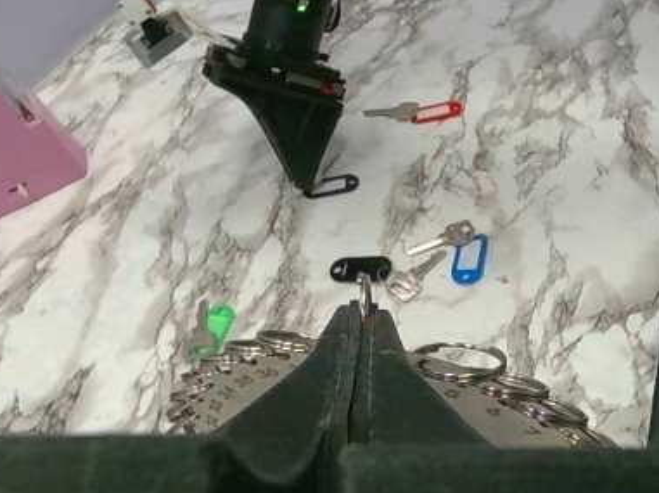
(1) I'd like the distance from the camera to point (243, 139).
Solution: 65.4 centimeters
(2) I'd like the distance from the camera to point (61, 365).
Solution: 51.5 centimeters
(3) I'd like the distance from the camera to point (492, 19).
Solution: 69.8 centimeters
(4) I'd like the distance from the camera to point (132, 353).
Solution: 50.7 centimeters
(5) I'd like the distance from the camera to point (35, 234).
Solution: 63.1 centimeters
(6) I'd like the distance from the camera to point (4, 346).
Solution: 54.4 centimeters
